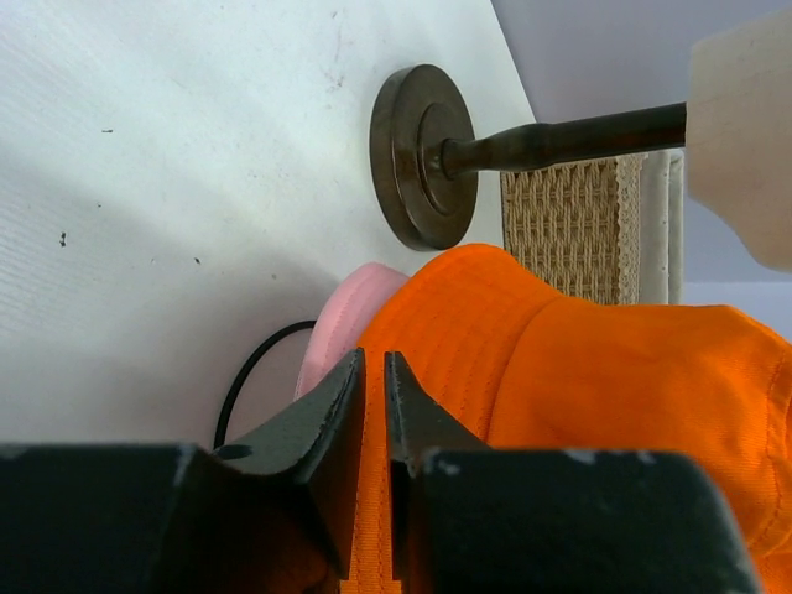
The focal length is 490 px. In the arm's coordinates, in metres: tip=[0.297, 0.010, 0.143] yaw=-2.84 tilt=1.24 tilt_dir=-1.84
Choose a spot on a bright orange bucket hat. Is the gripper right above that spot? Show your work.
Bright orange bucket hat: pixel (537, 368)
Going straight down, the gripper lands at: (144, 342)
Gap right in the image: about 0.047 m
Gap up in the image: about -0.005 m
Image right, in the arm's axes = (cos(yaw), sin(yaw)) = (cos(-2.84), sin(-2.84)) = (-0.955, -0.297)
Image up, in the arm's axes = (-sin(yaw), cos(yaw)) = (0.297, -0.955)
Move = gap right * image right + gap up * image up = 0.047 * (-0.955, -0.297) + (-0.005) * (0.297, -0.955) = (-0.046, -0.009) m
New position = tip + move = (0.297, 0.010) + (-0.046, -0.009) = (0.251, 0.001) m
Length of the move = sqrt((-0.046)^2 + (-0.009)^2) = 0.047 m
Lined up (within 0.02 m)? 0.047 >= 0.02, so no
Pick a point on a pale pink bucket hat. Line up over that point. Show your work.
Pale pink bucket hat: pixel (334, 343)
Going straight down, the gripper lands at: (144, 342)
Gap right in the image: about 0.014 m
Gap up in the image: about 0.003 m
Image right, in the arm's axes = (cos(yaw), sin(yaw)) = (cos(-2.84), sin(-2.84)) = (-0.955, -0.297)
Image up, in the arm's axes = (-sin(yaw), cos(yaw)) = (0.297, -0.955)
Move = gap right * image right + gap up * image up = 0.014 * (-0.955, -0.297) + 0.003 * (0.297, -0.955) = (-0.012, -0.007) m
New position = tip + move = (0.297, 0.010) + (-0.012, -0.007) = (0.285, 0.003) m
Length of the move = sqrt((-0.012)^2 + (-0.007)^2) = 0.014 m
Lined up before the move (within 0.02 m)? 0.014 < 0.02, so yes
